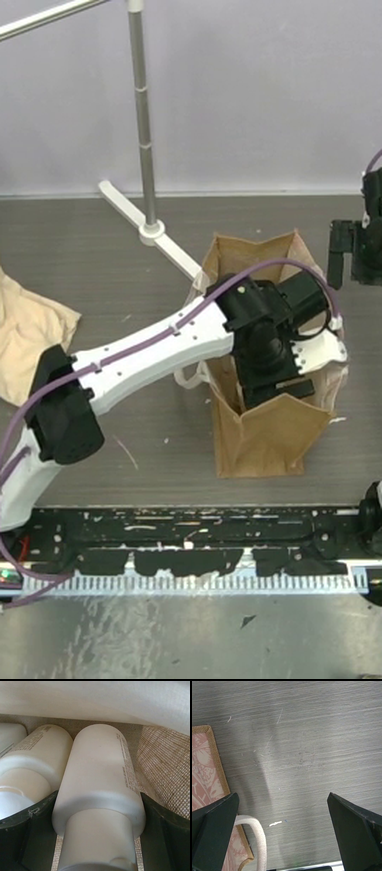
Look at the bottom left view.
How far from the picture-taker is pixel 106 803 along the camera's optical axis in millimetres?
95

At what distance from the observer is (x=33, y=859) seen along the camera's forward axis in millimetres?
86

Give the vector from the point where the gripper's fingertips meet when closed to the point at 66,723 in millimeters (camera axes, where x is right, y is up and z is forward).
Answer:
(-43, 91, 72)

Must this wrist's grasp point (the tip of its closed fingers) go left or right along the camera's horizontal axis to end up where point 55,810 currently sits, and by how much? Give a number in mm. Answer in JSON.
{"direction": "left", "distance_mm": 28}

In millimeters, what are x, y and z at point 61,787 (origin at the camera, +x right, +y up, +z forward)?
(-25, -9, 116)

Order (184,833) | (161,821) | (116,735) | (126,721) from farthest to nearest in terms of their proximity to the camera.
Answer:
(126,721) > (116,735) > (161,821) > (184,833)

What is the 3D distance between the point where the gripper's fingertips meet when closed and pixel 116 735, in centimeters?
6.4

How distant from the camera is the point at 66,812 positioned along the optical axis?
9.8 cm

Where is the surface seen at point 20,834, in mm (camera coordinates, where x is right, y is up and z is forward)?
(-34, -27, 72)

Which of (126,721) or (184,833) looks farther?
(126,721)

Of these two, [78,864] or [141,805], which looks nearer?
[78,864]

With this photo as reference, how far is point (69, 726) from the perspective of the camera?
223 mm

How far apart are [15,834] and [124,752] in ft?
0.359

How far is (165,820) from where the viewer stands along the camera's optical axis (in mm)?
80

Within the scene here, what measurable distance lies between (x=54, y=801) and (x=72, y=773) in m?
0.026

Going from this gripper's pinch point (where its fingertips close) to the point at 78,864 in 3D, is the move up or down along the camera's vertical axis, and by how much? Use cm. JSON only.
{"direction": "down", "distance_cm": 2.4}

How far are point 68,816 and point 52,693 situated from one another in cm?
9.7

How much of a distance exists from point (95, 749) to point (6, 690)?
8.6cm

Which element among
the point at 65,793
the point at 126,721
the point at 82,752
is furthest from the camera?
the point at 126,721

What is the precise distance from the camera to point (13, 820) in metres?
0.079

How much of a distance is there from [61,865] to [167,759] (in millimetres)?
137

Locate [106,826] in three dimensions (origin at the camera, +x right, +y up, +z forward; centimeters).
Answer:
(0.6, -2.8, 8.6)

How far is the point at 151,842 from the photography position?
0.325 ft

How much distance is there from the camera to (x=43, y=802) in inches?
4.34

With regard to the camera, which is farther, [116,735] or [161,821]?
[116,735]

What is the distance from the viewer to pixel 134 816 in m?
0.100

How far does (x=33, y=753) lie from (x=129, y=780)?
8.4cm
